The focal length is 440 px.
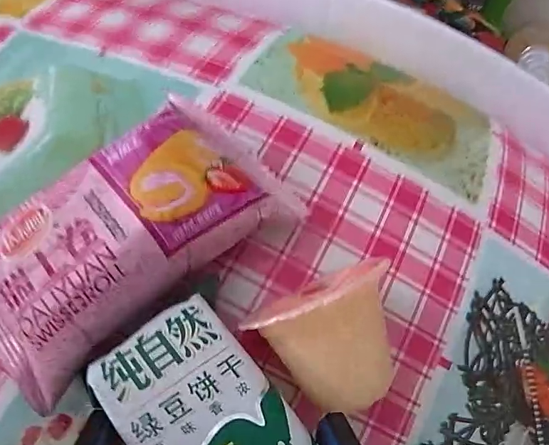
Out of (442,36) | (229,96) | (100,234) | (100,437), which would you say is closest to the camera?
(100,437)

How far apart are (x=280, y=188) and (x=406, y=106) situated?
0.091 meters

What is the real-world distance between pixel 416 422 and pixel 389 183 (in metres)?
0.093

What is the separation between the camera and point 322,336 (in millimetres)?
121

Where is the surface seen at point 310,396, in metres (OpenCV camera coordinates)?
(0.012, 0.053, 0.127)

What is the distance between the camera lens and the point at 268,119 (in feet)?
0.594

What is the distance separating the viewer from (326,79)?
19.7 cm

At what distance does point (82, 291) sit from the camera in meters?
0.111

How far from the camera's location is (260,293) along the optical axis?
148mm

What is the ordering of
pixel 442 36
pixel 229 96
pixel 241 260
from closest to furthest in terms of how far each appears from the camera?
pixel 241 260 → pixel 229 96 → pixel 442 36

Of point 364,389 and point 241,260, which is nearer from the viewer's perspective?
point 364,389

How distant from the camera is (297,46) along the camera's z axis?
0.686ft

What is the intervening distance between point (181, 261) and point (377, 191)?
87 mm

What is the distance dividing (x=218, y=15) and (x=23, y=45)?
0.104m

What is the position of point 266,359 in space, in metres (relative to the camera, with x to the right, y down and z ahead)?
(-0.002, 0.044, 0.137)

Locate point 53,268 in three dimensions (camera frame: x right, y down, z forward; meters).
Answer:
(-0.061, 0.011, 0.111)

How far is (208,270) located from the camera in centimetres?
14.8

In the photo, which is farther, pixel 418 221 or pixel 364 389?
pixel 418 221

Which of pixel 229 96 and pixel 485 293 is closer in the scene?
pixel 485 293

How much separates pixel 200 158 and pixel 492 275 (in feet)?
0.401

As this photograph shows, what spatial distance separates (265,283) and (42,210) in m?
0.077

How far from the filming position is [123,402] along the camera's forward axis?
0.101 meters

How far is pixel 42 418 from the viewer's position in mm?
114
